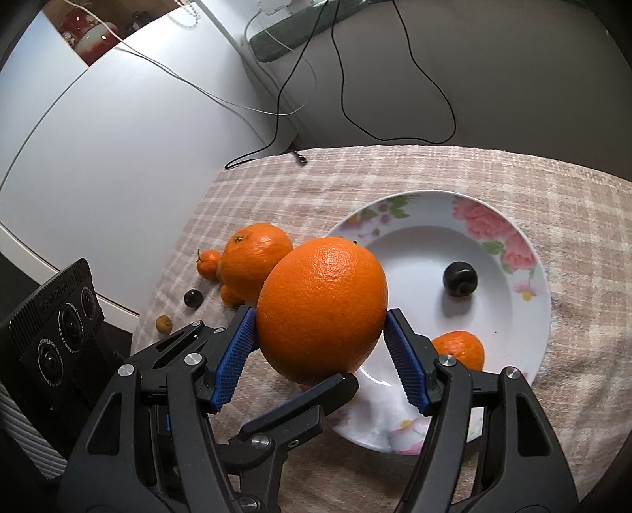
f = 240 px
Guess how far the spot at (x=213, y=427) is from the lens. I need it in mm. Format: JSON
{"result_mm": 178}

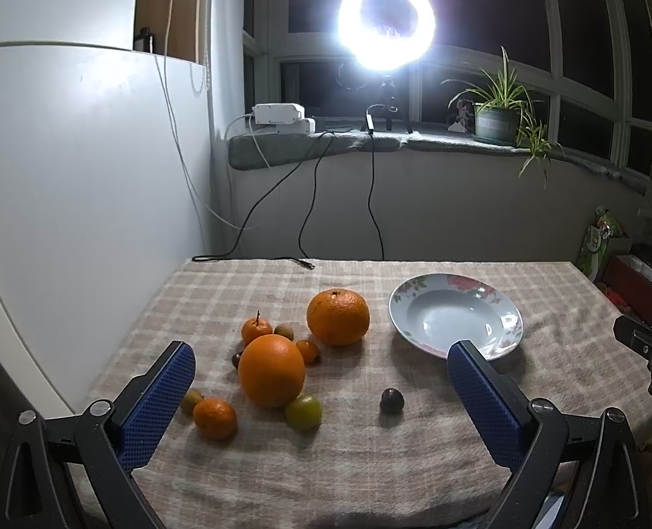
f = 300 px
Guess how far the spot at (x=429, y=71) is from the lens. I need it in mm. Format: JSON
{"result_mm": 1197}

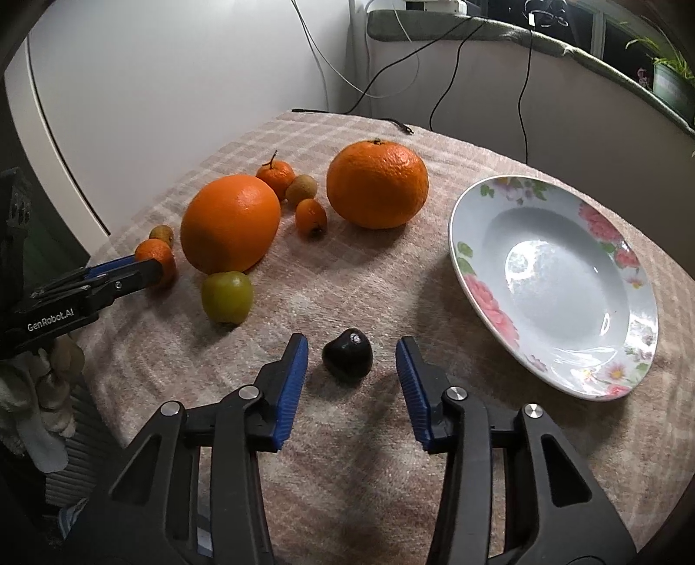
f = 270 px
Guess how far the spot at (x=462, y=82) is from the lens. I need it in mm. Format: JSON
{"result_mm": 409}

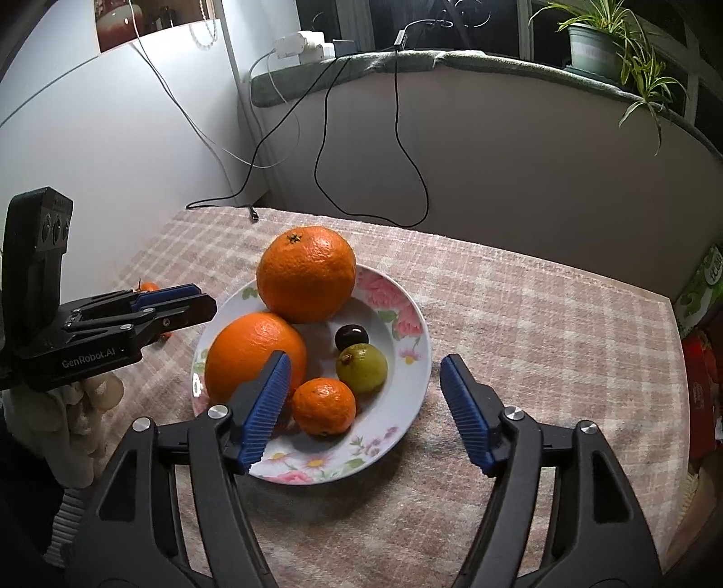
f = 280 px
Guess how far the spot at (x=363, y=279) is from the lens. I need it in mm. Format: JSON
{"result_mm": 225}

